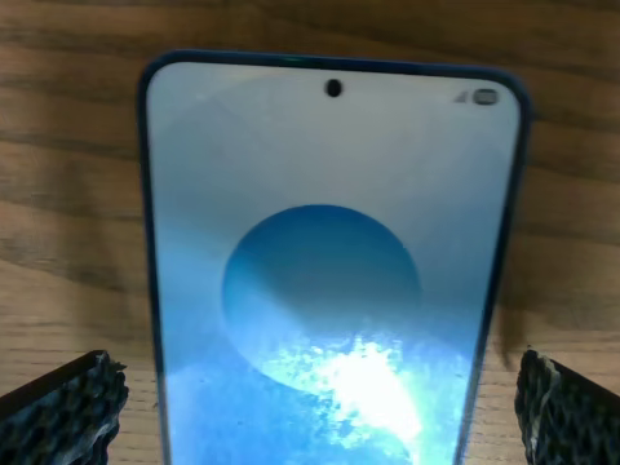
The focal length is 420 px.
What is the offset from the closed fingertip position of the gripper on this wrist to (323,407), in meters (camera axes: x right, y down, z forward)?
(0.001, 0.009, 0.007)

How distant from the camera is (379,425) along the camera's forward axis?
104 mm

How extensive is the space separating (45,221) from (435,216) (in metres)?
0.09

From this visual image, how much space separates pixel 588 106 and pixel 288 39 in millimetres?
63

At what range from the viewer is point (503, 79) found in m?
0.08

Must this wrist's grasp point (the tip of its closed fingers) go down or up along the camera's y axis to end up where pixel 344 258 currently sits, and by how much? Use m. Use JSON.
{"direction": "up", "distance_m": 0.028}

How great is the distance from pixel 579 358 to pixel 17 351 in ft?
0.46

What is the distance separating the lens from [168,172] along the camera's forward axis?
0.09 meters

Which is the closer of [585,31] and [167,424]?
[585,31]

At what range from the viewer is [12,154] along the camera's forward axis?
0.09 m

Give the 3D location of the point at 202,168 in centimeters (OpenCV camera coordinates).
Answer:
(-2.2, -1.3, 8.7)

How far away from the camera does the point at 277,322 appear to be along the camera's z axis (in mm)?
96

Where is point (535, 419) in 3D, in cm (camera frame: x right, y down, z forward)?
(3.8, 3.1, 6.8)

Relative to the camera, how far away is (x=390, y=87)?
8.3cm

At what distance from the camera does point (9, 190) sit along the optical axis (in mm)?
94

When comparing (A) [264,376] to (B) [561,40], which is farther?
(A) [264,376]

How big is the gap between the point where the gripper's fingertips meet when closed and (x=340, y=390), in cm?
0.9

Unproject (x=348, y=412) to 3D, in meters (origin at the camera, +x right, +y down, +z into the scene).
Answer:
(0.009, 0.044, 0.103)

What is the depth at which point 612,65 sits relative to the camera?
8.2 centimetres

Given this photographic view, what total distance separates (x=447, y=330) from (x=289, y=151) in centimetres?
5.4

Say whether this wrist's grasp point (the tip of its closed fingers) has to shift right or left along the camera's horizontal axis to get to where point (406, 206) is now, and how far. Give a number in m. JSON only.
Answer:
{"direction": "right", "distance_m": 0.018}

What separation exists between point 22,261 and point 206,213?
4.7cm

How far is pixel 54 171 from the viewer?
93 millimetres

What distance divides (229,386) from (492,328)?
6.5 cm
